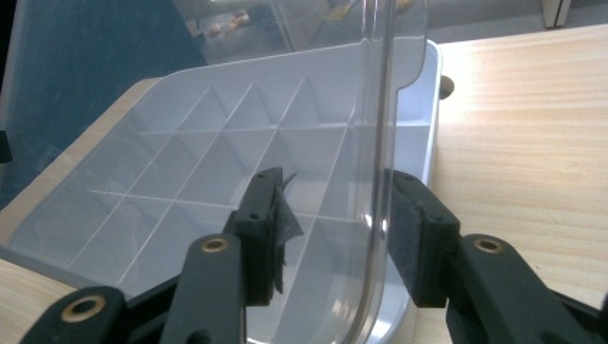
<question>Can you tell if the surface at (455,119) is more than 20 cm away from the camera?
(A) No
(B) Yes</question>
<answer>(B)</answer>
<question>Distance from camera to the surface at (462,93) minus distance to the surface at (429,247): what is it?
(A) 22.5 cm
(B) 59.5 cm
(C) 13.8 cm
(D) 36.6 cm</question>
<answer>(A)</answer>
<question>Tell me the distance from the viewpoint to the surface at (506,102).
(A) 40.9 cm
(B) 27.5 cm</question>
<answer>(B)</answer>
